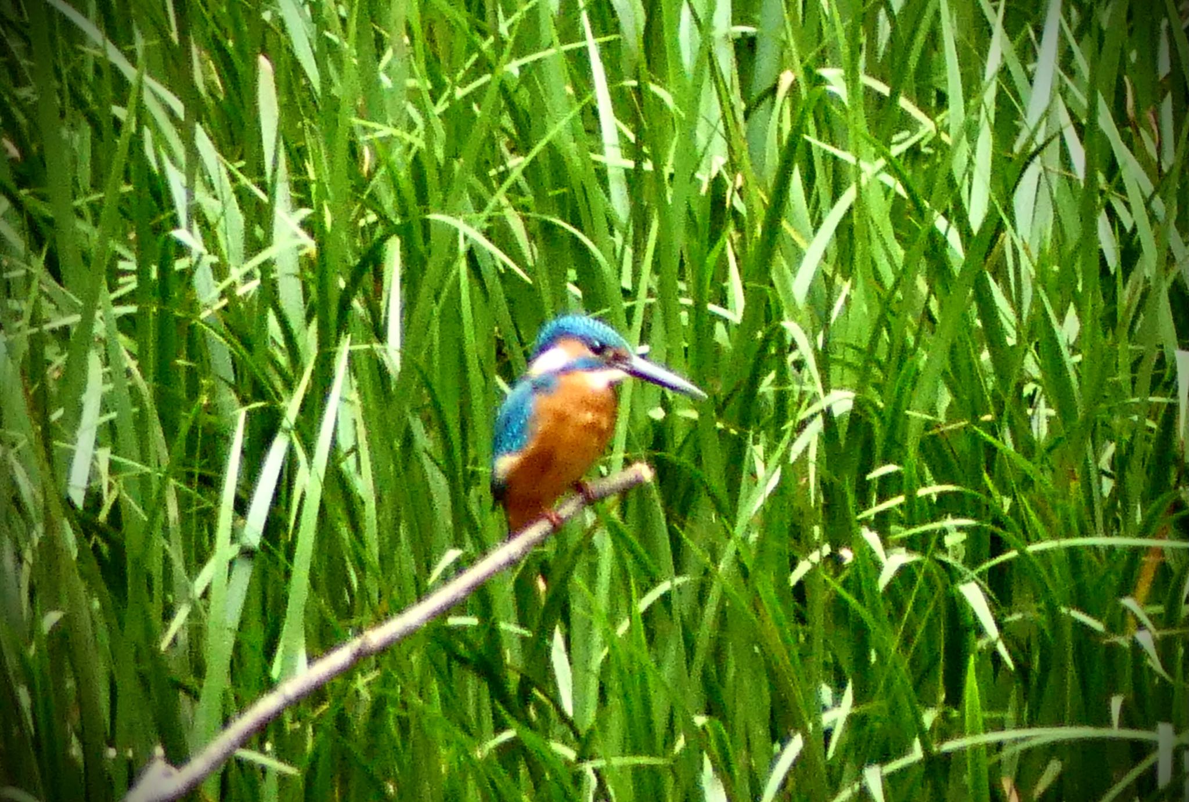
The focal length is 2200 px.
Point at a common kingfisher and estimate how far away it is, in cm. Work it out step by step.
Position in the image: (562, 412)
Endpoints: (508, 531), (617, 332)
Size in the image = √((617 - 508)² + (531 - 332)²) = 227 px
Actual size ≈ 10.2 cm
Depth = focal length · actual size / size in the image = 2200 · 10.2 / 227 = 98.9 cm
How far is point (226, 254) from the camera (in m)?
1.090
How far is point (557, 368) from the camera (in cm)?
98.1
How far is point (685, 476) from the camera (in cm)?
104.8
